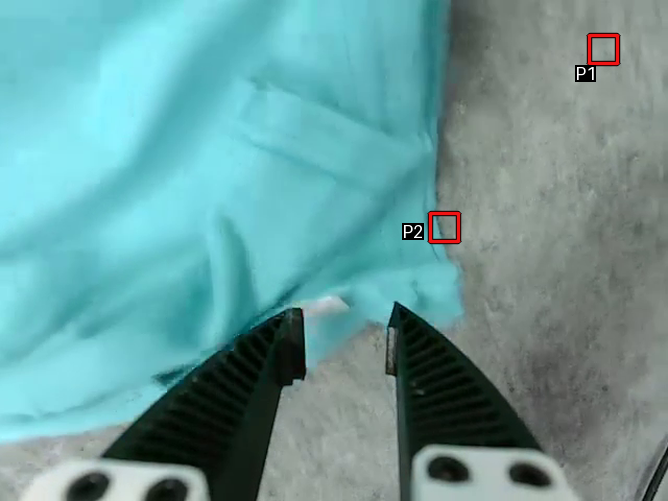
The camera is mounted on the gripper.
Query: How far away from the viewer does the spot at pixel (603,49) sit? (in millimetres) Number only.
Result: 189
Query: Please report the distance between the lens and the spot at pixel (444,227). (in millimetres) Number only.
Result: 197
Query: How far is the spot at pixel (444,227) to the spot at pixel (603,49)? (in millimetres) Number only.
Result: 93
